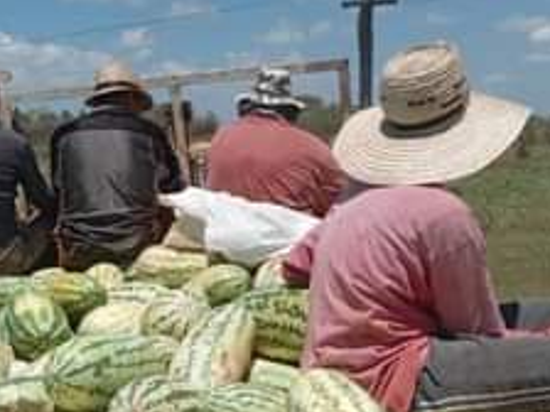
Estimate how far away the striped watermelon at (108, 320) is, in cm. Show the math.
Opposite edges: (82, 319), (144, 315)
Real size ~ 27.8 cm
Size in the image = sqrt((144 - 82)**2 + (319 - 315)**2) = 62 px
Focal length ~ 1060 px
Distance from the camera = focal length * real size / size in the image = 1060 * 27.8 / 62 = 475.3 cm
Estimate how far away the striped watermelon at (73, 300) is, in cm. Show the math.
Opposite edges: (33, 274), (79, 325)
Real size ~ 31.9 cm
Size in the image = sqrt((79 - 33)**2 + (325 - 274)**2) = 69 px
Distance from the camera = focal length * real size / size in the image = 1060 * 31.9 / 69 = 490.1 cm
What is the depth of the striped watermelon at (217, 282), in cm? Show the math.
Opposite edges: (190, 294), (246, 269)
Real size ~ 29.5 cm
Size in the image = sqrt((246 - 190)**2 + (294 - 269)**2) = 61 px
Distance from the camera = focal length * real size / size in the image = 1060 * 29.5 / 61 = 512.6 cm
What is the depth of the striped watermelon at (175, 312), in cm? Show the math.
Opposite edges: (145, 309), (210, 309)
Real size ~ 27.7 cm
Size in the image = 210 - 145 = 65 px
Distance from the camera = focal length * real size / size in the image = 1060 * 27.7 / 65 = 451.7 cm
